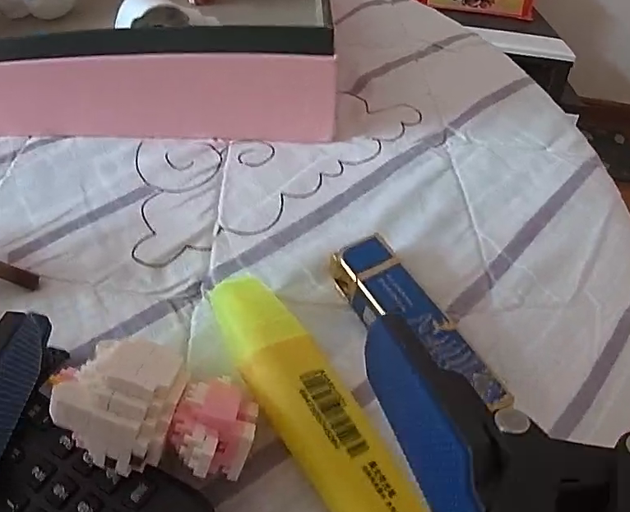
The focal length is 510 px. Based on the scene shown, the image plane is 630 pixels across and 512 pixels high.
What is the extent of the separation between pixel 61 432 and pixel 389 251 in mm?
124

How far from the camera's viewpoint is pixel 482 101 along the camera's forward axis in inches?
10.63

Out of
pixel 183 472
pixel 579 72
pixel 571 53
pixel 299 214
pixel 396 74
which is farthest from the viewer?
pixel 579 72

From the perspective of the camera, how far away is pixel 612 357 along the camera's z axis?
0.554 feet

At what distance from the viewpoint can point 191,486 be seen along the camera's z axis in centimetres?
12.6

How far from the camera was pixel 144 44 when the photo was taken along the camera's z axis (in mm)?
201

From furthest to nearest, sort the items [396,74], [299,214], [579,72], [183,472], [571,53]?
1. [579,72]
2. [571,53]
3. [396,74]
4. [299,214]
5. [183,472]

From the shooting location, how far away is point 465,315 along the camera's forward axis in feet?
0.592

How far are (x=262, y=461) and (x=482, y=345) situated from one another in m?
0.084

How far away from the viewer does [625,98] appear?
152.3 centimetres

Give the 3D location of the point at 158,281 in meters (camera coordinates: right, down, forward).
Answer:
(-0.058, 0.010, 0.183)

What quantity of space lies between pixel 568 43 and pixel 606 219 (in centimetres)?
149.1

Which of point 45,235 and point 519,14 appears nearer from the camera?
point 45,235

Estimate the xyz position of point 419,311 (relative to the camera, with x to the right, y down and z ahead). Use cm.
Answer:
(3.5, 1.9, 16.6)

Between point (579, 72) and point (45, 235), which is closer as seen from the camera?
point (45, 235)

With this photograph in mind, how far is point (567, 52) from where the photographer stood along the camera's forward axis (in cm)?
102.6

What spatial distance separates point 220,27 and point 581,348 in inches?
7.71

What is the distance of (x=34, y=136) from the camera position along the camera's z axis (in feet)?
0.767

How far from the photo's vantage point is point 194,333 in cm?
16.9

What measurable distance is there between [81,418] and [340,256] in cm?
10.2

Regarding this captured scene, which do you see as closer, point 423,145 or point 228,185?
point 228,185

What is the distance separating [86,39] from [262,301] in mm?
145

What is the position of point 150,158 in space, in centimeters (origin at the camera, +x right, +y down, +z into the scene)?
(-7.7, -4.6, 22.6)
